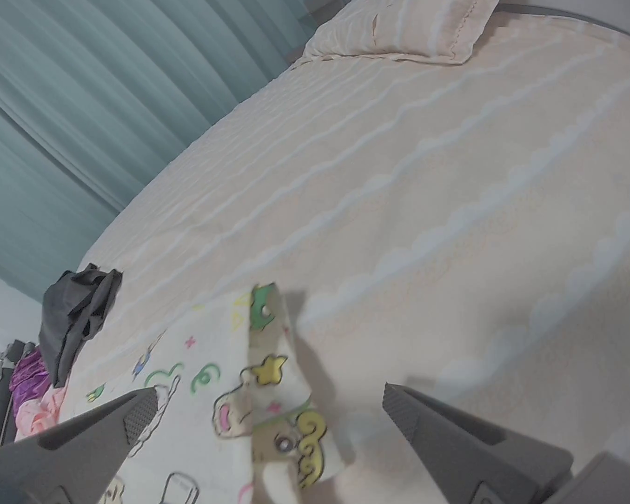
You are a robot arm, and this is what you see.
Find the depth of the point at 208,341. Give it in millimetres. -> 127
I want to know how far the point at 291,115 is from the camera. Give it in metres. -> 0.432
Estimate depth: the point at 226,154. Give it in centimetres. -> 49.5
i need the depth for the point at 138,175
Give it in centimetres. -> 121.0
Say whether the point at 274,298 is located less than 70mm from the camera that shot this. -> No.
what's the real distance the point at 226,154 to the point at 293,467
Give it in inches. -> 21.7
